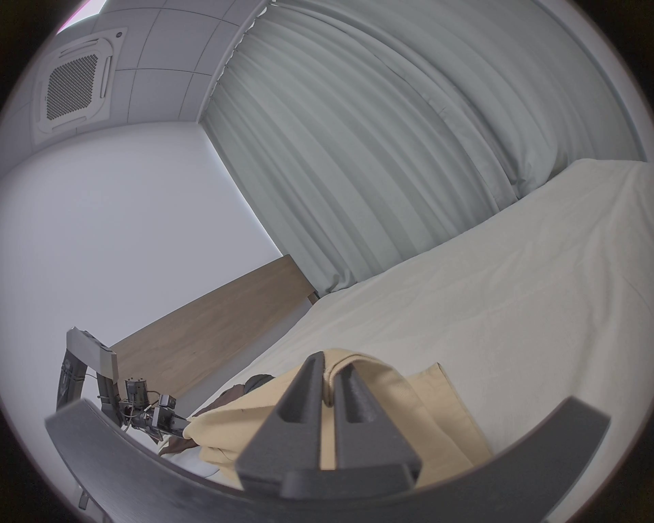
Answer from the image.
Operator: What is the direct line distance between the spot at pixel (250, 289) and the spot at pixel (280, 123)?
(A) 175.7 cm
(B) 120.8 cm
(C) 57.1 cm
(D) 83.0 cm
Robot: (B) 120.8 cm
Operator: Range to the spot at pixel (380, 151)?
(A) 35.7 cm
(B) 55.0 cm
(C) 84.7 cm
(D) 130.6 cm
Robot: (C) 84.7 cm
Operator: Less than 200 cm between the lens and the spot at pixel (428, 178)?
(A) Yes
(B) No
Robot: (A) Yes
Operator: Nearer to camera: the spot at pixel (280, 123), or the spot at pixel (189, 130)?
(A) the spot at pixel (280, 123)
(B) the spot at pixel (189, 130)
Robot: (A) the spot at pixel (280, 123)
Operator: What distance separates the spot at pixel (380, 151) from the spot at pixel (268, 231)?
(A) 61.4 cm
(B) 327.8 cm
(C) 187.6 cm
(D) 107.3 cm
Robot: (D) 107.3 cm
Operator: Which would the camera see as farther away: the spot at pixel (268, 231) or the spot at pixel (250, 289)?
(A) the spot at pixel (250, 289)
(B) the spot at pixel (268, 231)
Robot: (B) the spot at pixel (268, 231)
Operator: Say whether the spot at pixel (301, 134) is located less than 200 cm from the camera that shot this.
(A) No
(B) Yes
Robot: (B) Yes
